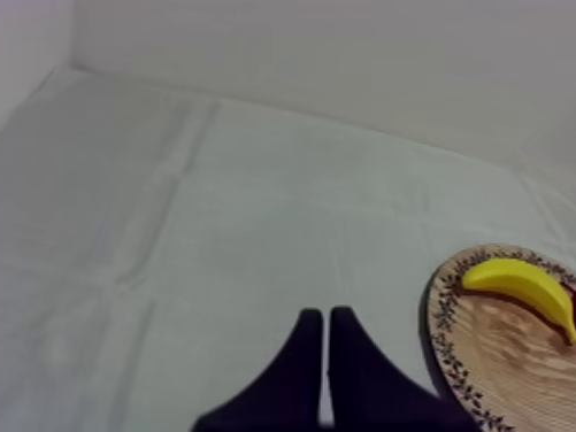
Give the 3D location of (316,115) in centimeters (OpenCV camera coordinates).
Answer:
(4.4, -15.6, 68.0)

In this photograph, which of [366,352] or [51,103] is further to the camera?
[51,103]

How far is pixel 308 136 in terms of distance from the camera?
62.4 cm

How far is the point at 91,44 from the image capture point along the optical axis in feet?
2.066

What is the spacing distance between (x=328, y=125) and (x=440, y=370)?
0.429m

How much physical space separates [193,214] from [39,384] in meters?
0.229

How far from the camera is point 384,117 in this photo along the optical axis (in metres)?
0.679

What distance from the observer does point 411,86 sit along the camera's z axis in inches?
25.67

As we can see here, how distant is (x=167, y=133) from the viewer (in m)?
0.548

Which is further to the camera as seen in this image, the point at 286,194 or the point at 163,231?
the point at 286,194

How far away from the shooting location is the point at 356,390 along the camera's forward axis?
0.252 feet

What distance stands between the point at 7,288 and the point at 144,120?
31.8 centimetres

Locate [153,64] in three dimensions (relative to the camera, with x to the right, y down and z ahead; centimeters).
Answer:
(-21.3, -23.6, 64.7)

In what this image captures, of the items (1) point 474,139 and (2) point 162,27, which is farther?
(1) point 474,139

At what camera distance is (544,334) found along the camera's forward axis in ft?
1.275

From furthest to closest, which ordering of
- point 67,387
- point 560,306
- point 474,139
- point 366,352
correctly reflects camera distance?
point 474,139 > point 560,306 > point 67,387 > point 366,352

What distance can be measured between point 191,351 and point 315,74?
47.4cm

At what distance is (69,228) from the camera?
1.252 feet

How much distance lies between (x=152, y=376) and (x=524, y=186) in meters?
0.636

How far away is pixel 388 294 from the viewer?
40.6 centimetres

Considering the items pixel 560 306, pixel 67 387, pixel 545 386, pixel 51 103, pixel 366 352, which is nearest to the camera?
pixel 366 352

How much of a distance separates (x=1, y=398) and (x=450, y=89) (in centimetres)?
69.1

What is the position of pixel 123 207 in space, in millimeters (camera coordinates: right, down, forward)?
(-163, -9, 421)
